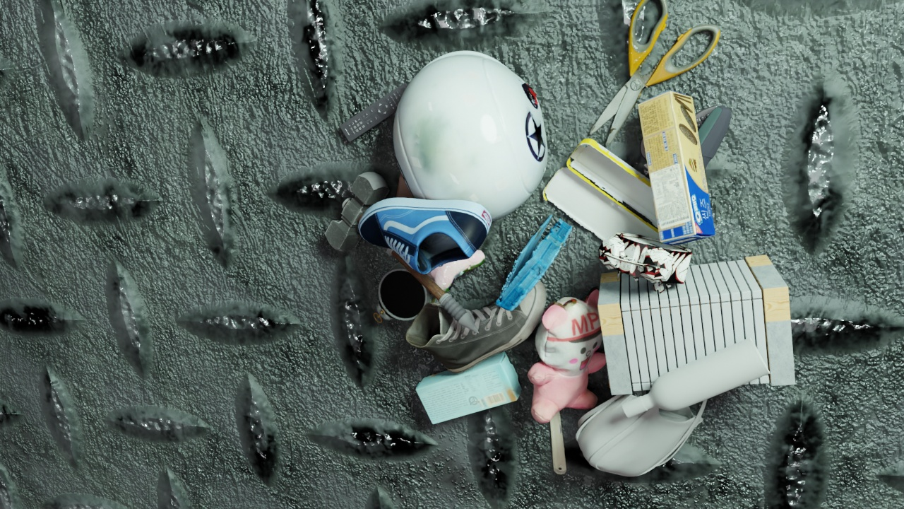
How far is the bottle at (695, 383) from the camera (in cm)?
89.0
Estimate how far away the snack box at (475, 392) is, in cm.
114.7
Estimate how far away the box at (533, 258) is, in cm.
95.3
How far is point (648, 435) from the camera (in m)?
0.991
